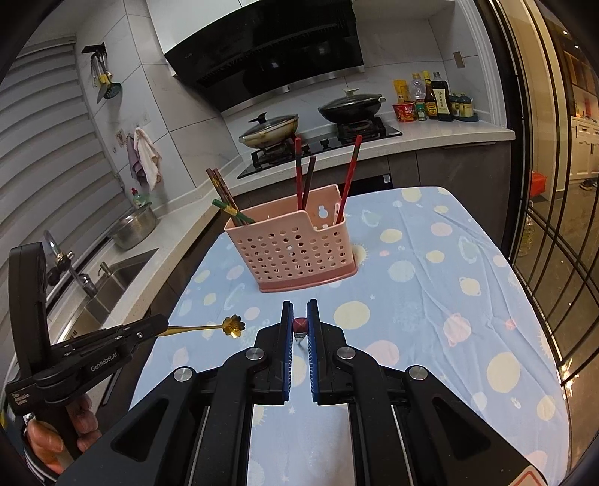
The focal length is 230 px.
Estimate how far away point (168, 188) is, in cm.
96.3
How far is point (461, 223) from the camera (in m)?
0.39
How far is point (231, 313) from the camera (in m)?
0.41
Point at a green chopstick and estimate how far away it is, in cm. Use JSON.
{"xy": [225, 208], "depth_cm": 30.6}
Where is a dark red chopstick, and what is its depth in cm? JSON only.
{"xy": [298, 140], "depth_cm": 26.1}
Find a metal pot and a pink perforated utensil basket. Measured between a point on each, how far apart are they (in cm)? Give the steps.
Metal pot: pixel (352, 108), depth ≈ 85.2 cm
Pink perforated utensil basket: pixel (281, 248), depth ≈ 36.2 cm
Gap across the image ≈ 66.3 cm
Depth gap = 85.2 - 36.2 = 49.0 cm
Total distance = √(gap across the image² + depth gap²) = √(66.3² + 49.0²) = 82.4 cm
